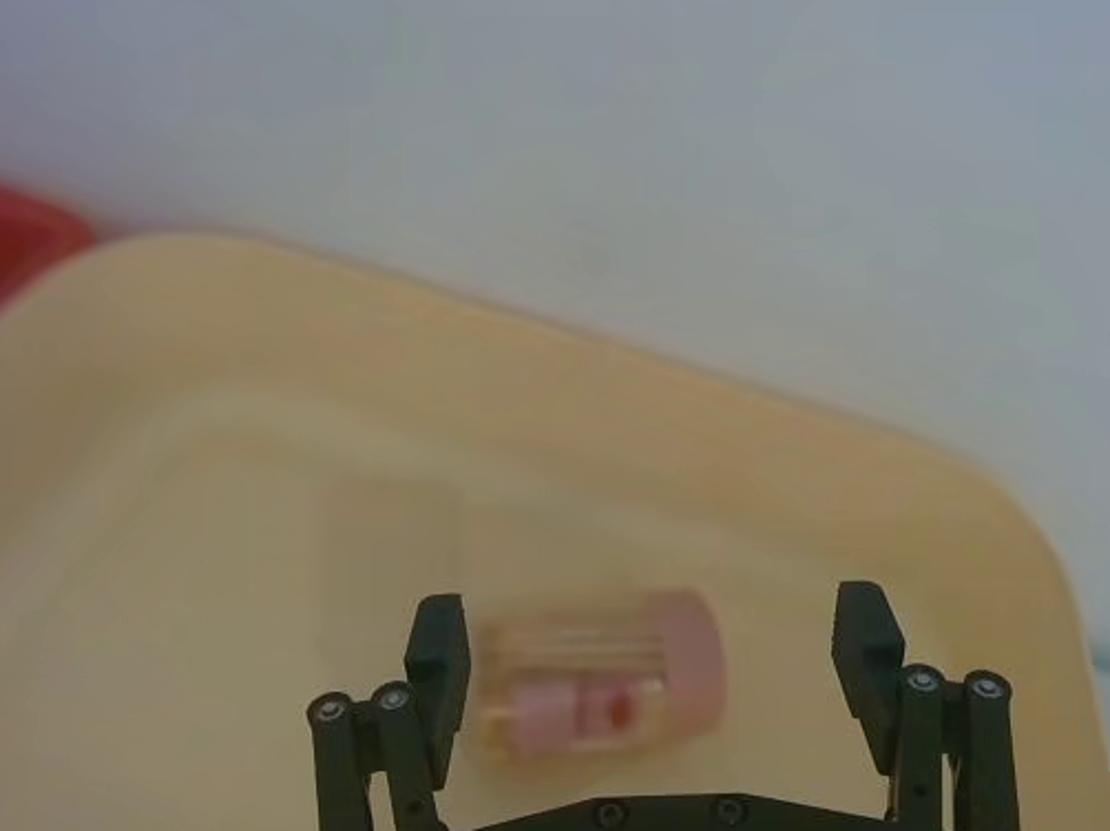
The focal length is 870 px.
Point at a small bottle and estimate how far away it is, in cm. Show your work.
Position in the image: (602, 686)
Endpoints: (478, 700), (724, 657)
Apparent size = sqrt((724 - 478)**2 + (700 - 657)**2) = 250 px
True size ~ 8.5 cm
Distance from the camera = focal length * true size / apparent size = 870 * 8.5 / 250 = 29.6 cm
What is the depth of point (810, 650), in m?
0.322
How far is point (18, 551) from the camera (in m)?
0.288
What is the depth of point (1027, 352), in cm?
26.7
